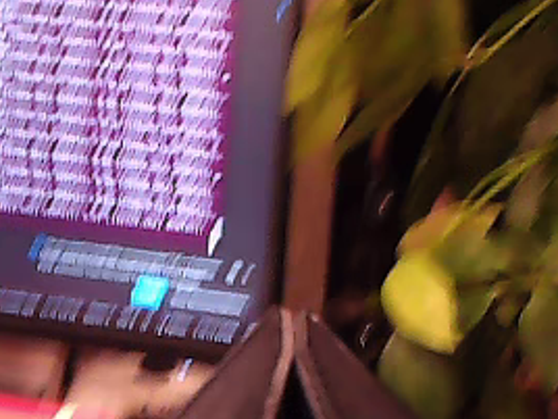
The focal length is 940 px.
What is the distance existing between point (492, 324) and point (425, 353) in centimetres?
3.5

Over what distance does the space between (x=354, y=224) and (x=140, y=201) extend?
159mm

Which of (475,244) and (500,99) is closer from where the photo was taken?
(475,244)

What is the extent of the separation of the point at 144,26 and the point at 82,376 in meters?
0.26

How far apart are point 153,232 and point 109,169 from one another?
4.0 centimetres

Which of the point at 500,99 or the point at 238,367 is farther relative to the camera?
the point at 500,99

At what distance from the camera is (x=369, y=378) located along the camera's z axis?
0.358 ft

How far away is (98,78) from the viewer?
48.7 centimetres

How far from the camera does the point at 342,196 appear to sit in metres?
0.60

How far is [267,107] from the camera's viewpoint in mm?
476

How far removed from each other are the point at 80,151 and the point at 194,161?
0.06m

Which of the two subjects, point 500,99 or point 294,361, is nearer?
point 294,361

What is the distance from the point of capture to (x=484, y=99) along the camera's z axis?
1.798ft

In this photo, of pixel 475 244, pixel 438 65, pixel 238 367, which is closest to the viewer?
pixel 238 367

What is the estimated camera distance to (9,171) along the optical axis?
0.51 meters

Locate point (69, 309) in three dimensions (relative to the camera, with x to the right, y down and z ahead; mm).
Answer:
(-112, 53, 513)

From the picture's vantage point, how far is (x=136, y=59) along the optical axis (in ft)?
1.58

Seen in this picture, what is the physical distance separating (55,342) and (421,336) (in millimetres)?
199

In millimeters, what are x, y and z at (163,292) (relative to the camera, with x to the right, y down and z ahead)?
(-61, 43, 501)

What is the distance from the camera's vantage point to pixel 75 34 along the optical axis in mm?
485

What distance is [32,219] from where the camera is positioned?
0.51m

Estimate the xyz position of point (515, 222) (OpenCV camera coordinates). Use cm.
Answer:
(11.2, 0.6, 45.3)

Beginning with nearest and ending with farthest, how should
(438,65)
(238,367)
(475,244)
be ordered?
(238,367) < (475,244) < (438,65)
